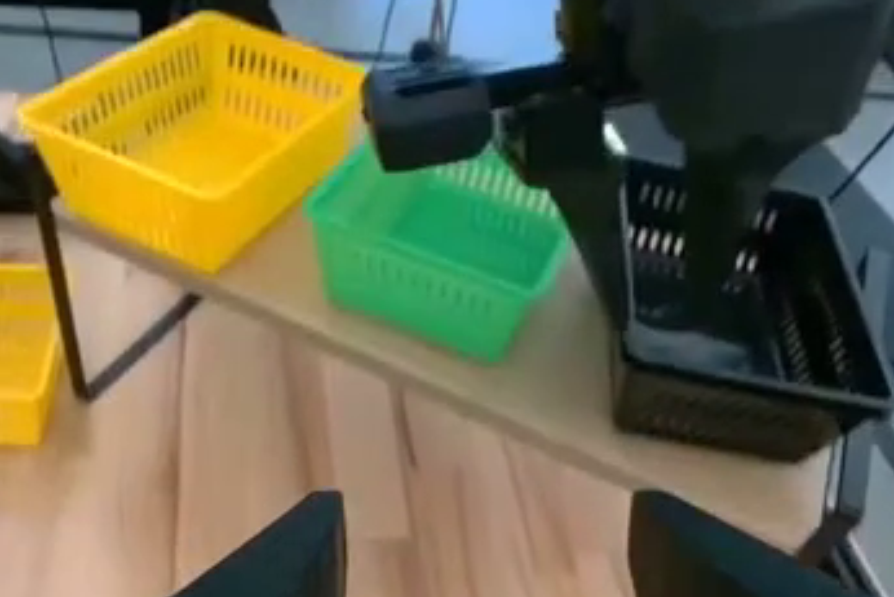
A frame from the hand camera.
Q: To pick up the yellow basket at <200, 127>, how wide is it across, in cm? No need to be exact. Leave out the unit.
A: 17
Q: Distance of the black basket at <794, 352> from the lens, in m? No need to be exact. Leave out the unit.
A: 0.40
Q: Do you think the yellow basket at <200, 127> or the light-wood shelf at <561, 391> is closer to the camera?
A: light-wood shelf
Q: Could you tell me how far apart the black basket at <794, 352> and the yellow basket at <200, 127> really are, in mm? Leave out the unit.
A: 349
